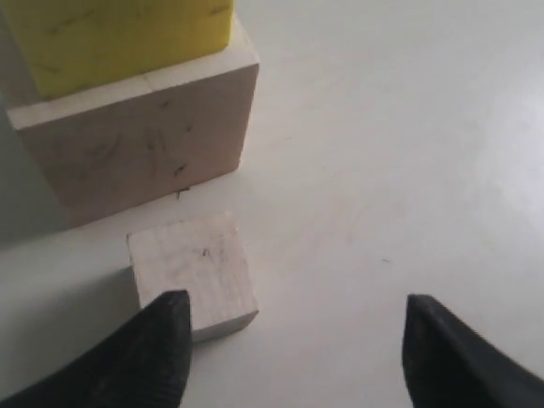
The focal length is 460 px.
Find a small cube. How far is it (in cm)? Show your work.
Position in the image: (197, 256)
Opposite edges: (138, 294), (247, 267)
Apparent size = √((247 - 138)² + (294 - 267)²) = 112 px
Actual size ≈ 3.8 cm
Distance from the camera = focal length · actual size / apparent size = 460 · 3.8 / 112 = 15.6 cm
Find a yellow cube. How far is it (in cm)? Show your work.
Position in the image: (80, 44)
Opposite edges: (22, 49), (222, 49)
Apparent size = 222 - 22 = 200 px
Actual size ≈ 5.8 cm
Distance from the camera = focal length · actual size / apparent size = 460 · 5.8 / 200 = 13.3 cm
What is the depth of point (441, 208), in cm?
24.3
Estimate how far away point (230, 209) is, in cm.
21.8
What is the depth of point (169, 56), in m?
0.14
